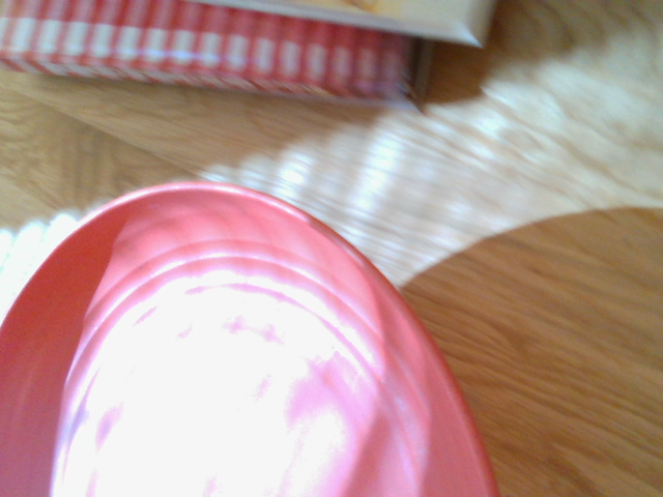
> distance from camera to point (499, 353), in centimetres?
22.4 cm
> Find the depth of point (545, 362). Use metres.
0.218 m
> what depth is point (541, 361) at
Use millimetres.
218 mm
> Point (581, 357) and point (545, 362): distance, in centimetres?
1.2 cm
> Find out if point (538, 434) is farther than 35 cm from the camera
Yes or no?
No
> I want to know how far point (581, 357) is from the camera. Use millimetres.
213 mm
